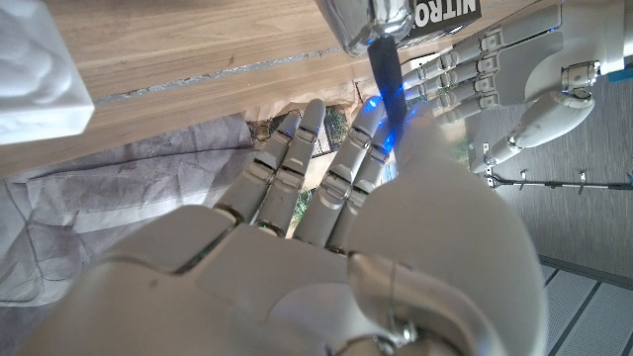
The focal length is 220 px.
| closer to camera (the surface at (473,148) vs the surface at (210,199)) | The surface at (210,199) |
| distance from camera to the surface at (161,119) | 36.9 centimetres |
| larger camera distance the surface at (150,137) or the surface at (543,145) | The surface at (543,145) |
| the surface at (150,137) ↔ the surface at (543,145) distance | 199.5 centimetres |
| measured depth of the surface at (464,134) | 84.5 centimetres |
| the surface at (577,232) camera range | 142.0 centimetres |
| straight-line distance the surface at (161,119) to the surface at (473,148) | 202.0 centimetres |
